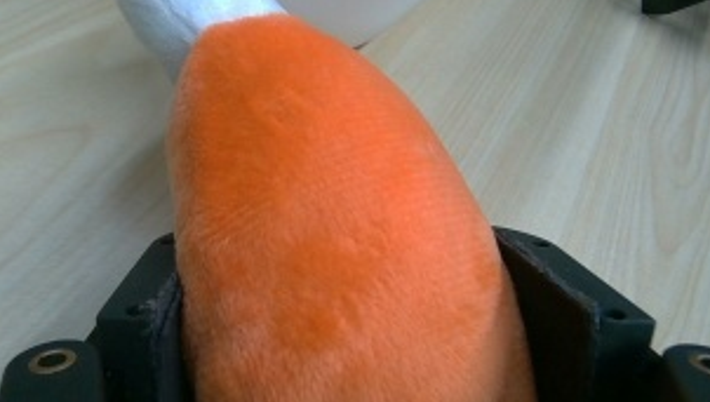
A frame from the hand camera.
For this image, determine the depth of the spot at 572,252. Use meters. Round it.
0.17
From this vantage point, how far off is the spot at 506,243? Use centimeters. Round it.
9
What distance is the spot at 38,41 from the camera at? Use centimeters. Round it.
14
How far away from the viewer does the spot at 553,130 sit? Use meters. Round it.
0.20
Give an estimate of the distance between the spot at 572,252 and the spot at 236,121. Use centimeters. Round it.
13
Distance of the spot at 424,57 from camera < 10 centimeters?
No
